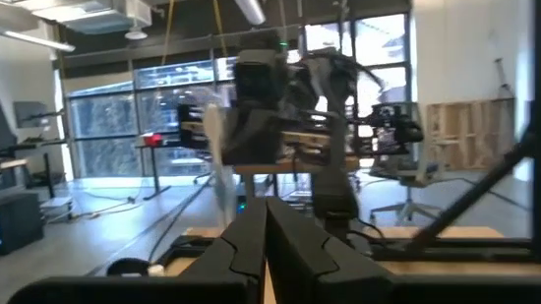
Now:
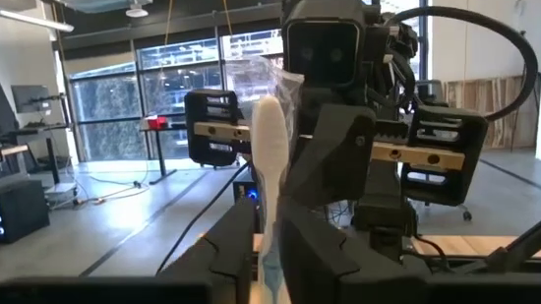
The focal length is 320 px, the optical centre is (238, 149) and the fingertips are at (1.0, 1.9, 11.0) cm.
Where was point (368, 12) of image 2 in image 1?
[278, 58]
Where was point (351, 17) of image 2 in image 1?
[267, 61]
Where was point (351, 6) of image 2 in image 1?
[269, 55]
